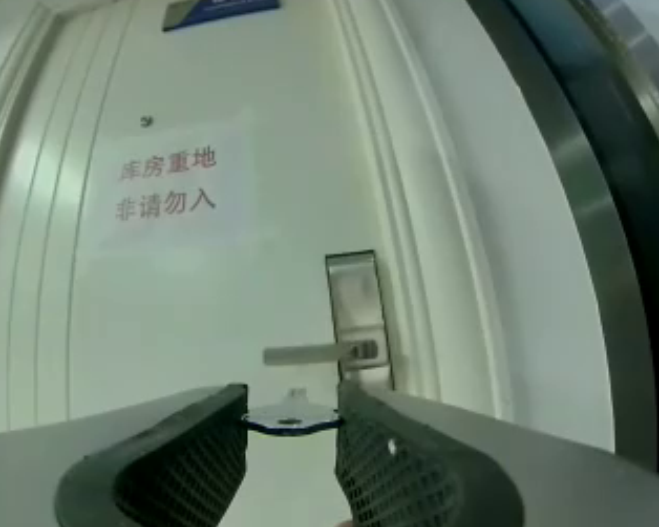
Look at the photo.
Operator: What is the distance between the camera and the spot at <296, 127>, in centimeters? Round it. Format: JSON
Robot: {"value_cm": 50}
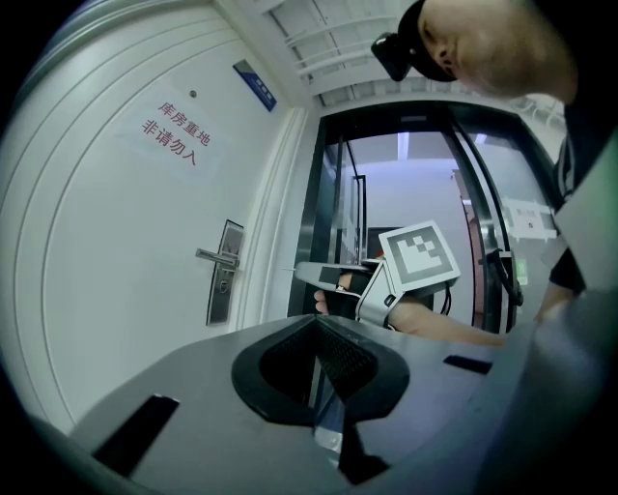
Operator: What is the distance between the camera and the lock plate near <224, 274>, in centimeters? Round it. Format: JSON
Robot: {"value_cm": 41}
